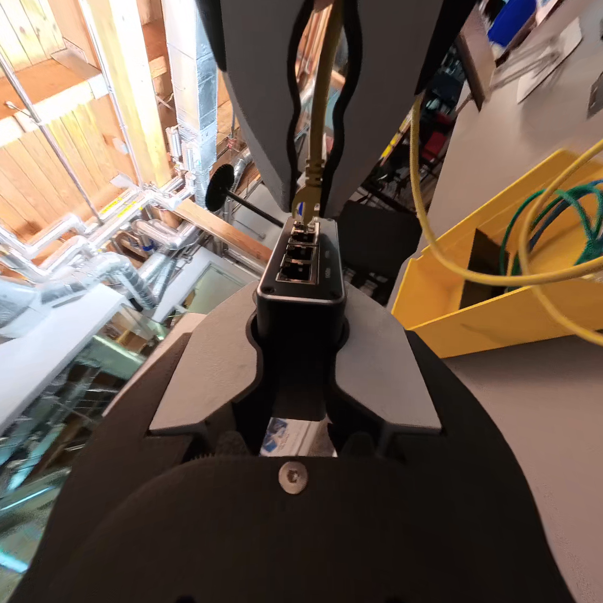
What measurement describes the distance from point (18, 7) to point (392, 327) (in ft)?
10.243

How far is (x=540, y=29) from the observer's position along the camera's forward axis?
99.4 cm

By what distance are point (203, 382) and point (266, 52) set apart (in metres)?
0.105

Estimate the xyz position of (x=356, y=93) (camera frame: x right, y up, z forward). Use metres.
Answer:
(0.019, 0.072, 0.088)

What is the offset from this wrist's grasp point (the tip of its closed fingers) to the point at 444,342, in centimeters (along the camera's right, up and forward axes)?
(22.6, -7.4, 25.6)

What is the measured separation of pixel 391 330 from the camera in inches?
3.65

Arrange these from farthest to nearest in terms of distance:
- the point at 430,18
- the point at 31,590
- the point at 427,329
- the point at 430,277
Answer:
the point at 430,277 > the point at 427,329 > the point at 430,18 > the point at 31,590

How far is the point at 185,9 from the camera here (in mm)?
1826

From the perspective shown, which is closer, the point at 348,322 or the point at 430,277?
the point at 348,322

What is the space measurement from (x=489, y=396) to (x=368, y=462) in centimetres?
38.0

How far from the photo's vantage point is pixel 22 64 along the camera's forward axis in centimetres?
181.2

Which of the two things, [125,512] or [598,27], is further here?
[598,27]

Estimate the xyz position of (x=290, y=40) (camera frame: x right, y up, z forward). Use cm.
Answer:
(-0.4, 8.2, 7.9)

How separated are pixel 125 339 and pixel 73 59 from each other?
3869 mm

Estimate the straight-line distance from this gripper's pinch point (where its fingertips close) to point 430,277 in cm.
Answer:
49.7

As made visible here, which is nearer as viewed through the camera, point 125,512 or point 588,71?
point 125,512

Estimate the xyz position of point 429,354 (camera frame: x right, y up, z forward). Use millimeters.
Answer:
(42, -17, 83)

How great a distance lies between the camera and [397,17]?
0.250ft

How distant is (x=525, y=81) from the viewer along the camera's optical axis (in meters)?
0.842

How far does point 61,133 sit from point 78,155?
0.842ft

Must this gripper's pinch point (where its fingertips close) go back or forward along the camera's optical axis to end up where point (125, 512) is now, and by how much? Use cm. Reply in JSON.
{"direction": "back", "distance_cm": 9.8}

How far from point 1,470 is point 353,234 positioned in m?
4.529

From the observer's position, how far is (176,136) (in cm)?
267.1

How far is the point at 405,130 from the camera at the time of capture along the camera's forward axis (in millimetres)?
3463

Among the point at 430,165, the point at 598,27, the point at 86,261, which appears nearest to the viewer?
the point at 598,27

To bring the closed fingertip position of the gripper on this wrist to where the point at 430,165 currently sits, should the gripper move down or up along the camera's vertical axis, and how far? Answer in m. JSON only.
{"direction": "up", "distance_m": 2.016}

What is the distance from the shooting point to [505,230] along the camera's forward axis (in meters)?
0.412
